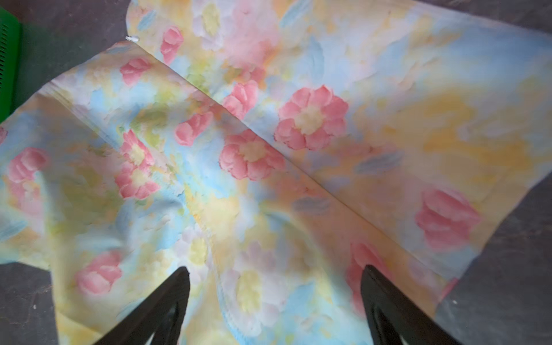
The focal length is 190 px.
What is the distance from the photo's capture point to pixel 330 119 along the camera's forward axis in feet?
0.479

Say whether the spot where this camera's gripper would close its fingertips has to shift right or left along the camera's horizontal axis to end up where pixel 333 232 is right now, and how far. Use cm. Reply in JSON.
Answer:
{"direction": "right", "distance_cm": 4.2}

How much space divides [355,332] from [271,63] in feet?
0.614

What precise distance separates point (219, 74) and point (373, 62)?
13.0 centimetres

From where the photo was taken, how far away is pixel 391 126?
0.132 meters

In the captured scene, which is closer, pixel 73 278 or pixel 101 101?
pixel 73 278

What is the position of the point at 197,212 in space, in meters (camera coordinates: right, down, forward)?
(-0.065, 0.036, 0.168)

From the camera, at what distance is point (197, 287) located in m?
0.160

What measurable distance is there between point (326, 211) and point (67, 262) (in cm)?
21.6

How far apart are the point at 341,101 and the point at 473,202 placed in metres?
0.098

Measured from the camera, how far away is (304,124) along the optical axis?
0.501 ft

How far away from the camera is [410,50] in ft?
0.429

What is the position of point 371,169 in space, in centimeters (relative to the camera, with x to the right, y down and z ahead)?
(6.8, 0.1, 13.5)

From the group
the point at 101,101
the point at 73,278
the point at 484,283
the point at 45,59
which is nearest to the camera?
the point at 484,283

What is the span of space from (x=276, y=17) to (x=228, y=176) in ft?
0.439

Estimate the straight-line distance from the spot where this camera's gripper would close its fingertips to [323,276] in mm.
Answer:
46

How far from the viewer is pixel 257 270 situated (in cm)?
13.8

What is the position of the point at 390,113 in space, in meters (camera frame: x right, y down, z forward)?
(0.081, -0.035, 0.133)

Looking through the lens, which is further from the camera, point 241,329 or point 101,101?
point 101,101

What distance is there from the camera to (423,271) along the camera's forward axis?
12.0cm

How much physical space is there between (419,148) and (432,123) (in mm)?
16

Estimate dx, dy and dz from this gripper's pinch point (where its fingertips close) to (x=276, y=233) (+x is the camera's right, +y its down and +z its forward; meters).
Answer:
(0.004, -0.006, 0.044)

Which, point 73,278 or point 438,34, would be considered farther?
point 73,278

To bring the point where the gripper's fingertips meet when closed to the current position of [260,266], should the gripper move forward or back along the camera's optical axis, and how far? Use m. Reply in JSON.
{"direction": "forward", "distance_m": 0.044}

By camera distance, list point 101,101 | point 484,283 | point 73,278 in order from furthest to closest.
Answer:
point 101,101
point 73,278
point 484,283

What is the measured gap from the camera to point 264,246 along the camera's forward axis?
139mm

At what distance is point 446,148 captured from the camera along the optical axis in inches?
4.74
